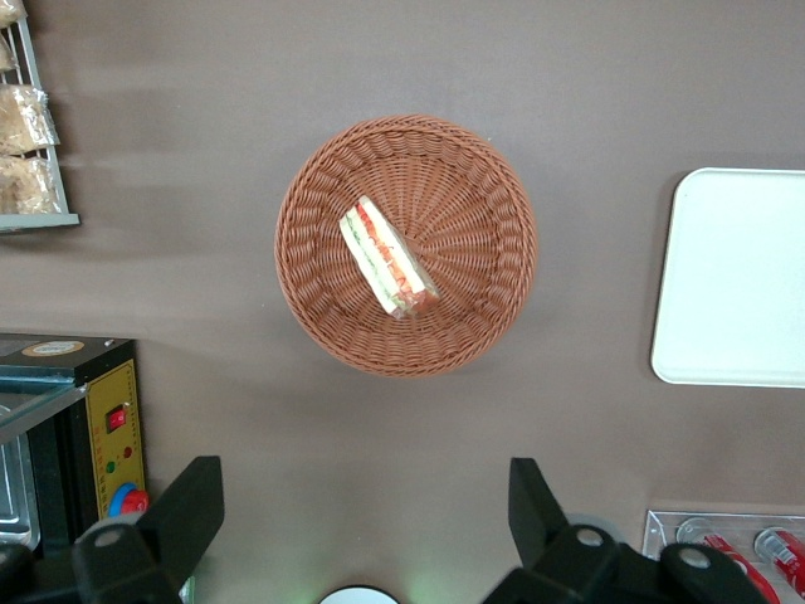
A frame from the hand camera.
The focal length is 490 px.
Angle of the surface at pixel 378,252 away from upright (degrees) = 44
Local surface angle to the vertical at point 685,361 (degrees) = 89
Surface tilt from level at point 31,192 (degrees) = 17
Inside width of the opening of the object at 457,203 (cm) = 27.3
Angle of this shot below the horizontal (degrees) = 78
